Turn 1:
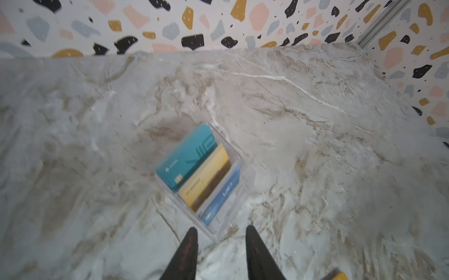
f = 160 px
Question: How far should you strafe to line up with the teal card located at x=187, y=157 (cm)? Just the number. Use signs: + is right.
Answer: -4.2

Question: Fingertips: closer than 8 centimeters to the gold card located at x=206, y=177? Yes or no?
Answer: no

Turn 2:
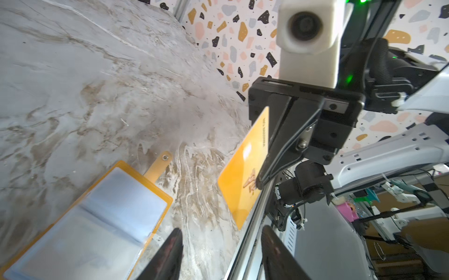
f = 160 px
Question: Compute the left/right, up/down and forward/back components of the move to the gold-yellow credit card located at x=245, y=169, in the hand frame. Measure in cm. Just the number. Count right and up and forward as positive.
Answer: (1.6, 3.2, 2.1)

